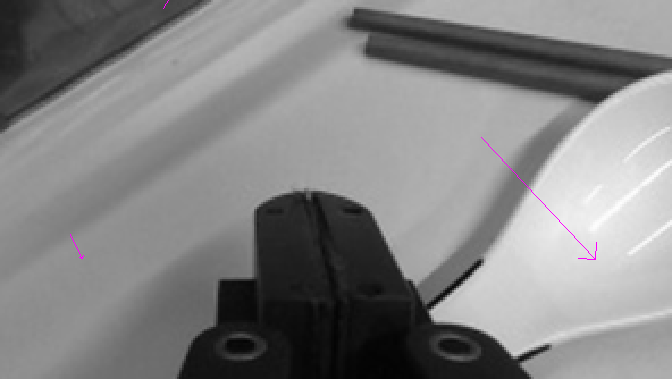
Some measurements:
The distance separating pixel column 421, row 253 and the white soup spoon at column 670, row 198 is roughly 4.7 cm.
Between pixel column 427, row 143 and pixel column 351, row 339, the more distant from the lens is pixel column 427, row 143.
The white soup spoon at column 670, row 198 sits 12.9 cm from the camera.
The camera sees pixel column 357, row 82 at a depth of 15.0 cm.
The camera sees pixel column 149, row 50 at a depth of 14.8 cm.
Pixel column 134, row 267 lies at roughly 12.3 cm from the camera.
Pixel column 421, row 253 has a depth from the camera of 13.2 cm.
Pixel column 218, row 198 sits 13.2 cm from the camera.
